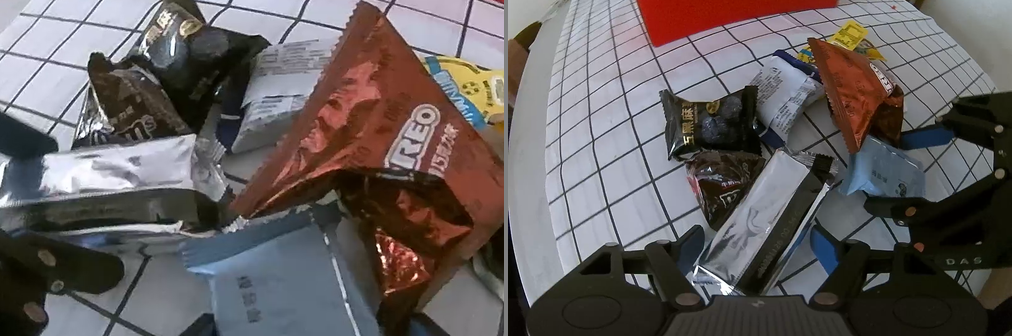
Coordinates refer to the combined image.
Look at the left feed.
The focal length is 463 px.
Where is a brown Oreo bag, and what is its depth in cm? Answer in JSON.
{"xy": [388, 143], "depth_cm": 13.1}
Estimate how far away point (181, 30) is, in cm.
19.4
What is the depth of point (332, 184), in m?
0.139
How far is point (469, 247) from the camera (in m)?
0.138
